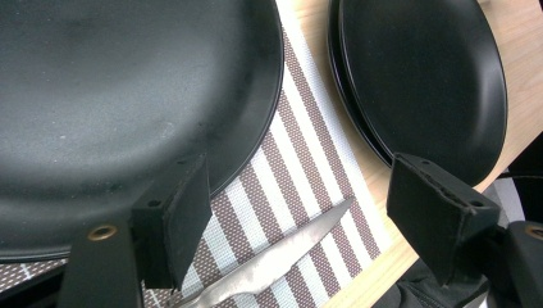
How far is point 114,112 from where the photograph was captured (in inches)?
5.45

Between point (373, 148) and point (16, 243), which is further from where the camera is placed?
point (373, 148)

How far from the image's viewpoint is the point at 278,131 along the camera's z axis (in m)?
0.190

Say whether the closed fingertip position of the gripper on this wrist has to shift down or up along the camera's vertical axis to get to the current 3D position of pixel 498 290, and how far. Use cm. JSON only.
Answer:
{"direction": "down", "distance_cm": 2.3}

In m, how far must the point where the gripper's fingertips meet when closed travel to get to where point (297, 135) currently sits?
0.086

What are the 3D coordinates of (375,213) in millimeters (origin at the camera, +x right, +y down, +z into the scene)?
(83, 47, 221)

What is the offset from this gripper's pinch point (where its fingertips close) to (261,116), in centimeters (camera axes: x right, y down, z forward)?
(-1.5, -2.9, 4.4)

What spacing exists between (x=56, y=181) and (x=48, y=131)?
0.023 m

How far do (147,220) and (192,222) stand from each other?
1.9cm

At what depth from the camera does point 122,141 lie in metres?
0.138

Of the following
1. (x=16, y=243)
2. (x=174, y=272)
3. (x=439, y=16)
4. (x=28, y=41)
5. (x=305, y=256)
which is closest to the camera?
(x=174, y=272)

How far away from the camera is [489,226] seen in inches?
2.66

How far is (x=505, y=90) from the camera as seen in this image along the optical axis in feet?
0.895

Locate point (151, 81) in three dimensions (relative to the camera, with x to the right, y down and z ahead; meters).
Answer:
(-0.065, -0.039, 0.149)

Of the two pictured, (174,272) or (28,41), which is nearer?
(174,272)

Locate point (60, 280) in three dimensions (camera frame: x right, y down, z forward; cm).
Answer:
(-4.3, 2.6, 5.7)

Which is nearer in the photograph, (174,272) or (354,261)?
(174,272)

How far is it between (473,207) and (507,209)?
205.1cm

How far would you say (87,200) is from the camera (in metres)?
0.123

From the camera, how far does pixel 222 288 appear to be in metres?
0.157

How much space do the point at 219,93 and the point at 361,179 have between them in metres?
0.129

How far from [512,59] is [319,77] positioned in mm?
345

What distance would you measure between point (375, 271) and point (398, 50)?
0.602 ft

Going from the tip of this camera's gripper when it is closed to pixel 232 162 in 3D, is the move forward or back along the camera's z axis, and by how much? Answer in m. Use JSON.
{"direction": "forward", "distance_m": 0.032}

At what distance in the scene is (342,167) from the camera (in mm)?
212

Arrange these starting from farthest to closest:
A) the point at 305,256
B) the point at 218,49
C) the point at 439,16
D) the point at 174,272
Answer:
the point at 439,16
the point at 305,256
the point at 218,49
the point at 174,272

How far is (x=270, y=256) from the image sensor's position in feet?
0.565
